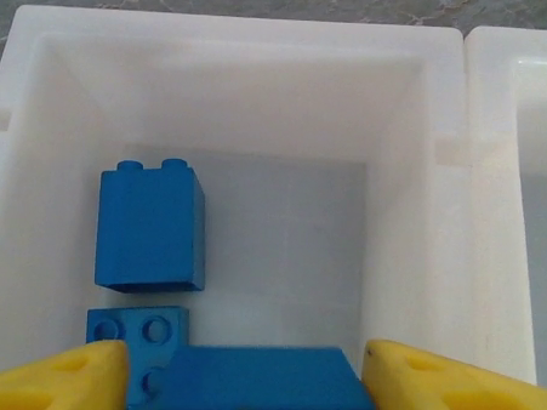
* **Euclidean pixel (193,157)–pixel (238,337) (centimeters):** 7.1
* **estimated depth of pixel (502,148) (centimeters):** 11.2
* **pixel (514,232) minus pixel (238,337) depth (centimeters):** -6.9
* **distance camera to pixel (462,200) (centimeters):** 11.0
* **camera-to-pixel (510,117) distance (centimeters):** 11.4
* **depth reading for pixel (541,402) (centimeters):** 7.0
